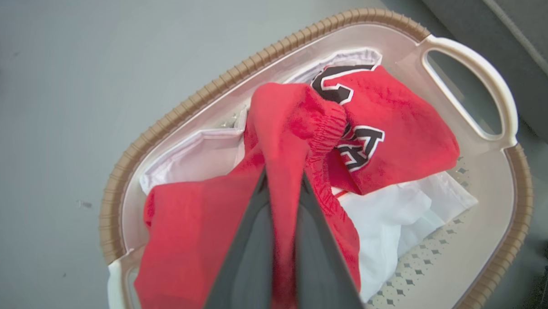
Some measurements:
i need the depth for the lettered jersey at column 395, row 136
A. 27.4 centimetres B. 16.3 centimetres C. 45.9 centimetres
B.
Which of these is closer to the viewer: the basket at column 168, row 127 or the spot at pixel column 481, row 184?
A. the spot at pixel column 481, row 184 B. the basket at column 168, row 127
B.
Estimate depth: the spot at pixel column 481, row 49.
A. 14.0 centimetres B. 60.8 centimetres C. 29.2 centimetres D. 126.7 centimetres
C.
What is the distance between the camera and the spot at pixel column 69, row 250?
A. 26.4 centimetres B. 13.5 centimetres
A.
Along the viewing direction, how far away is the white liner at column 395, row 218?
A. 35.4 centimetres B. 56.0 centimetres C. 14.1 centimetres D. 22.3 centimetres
D.
